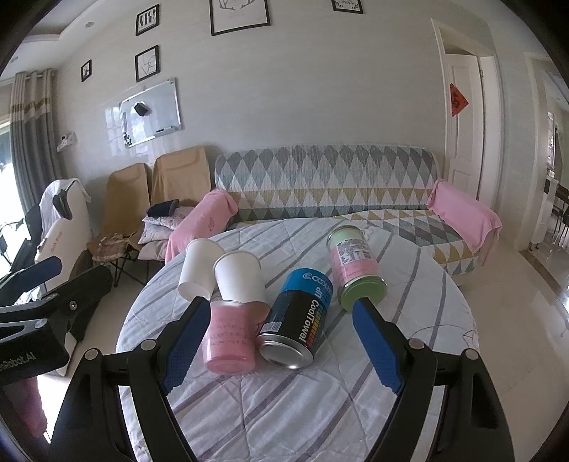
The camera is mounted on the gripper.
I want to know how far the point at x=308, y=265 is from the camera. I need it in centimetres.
Roughly 37.3 centimetres.

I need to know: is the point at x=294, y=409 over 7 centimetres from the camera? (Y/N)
Y

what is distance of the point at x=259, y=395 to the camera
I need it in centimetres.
That's 18.8 centimetres.

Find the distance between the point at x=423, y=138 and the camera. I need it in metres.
Roughly 1.298 metres from the viewpoint.

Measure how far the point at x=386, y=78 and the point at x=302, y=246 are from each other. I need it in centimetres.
Roughly 153.3 centimetres in a straight line.

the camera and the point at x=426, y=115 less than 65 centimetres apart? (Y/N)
N

